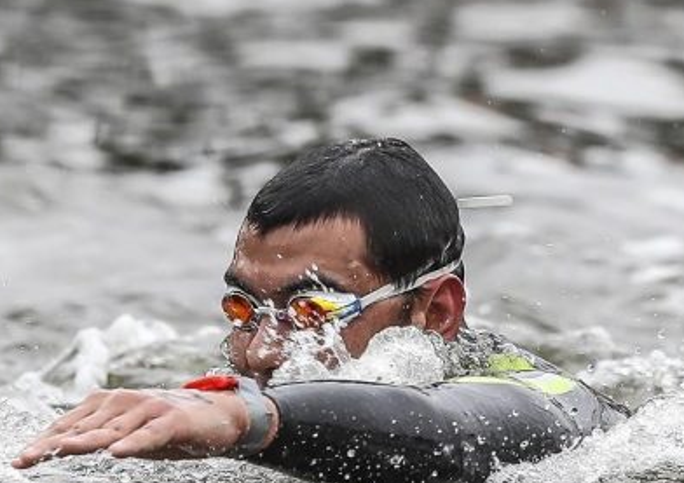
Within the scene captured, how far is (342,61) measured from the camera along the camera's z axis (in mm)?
30169

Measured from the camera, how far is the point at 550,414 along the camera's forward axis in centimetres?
1085

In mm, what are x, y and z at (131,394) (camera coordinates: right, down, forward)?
(-430, 314, 8786)

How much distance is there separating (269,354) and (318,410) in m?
1.63

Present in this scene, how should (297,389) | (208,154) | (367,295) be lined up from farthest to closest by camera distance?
1. (208,154)
2. (367,295)
3. (297,389)

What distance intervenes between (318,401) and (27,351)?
7.46m

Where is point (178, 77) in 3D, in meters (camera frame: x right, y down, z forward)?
(-1.11, -1.12, 29.27)

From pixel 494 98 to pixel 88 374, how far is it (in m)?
12.7

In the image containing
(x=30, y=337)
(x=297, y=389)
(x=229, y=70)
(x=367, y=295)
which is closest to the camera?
(x=297, y=389)

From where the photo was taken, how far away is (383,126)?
85.0 ft

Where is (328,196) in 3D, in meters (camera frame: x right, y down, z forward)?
(-0.03, -0.12, 11.26)

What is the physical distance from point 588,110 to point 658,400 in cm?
1468

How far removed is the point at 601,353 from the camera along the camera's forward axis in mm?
16850

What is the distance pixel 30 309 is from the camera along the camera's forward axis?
1785 cm

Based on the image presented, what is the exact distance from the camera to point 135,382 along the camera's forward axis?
1561 centimetres

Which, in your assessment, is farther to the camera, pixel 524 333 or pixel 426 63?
pixel 426 63

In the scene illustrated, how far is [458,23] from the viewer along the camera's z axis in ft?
110

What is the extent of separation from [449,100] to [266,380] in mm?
16724

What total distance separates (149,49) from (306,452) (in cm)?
2194

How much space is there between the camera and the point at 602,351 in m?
16.9

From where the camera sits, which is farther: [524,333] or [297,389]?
[524,333]

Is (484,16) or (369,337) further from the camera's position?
(484,16)

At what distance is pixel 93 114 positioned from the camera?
26752mm
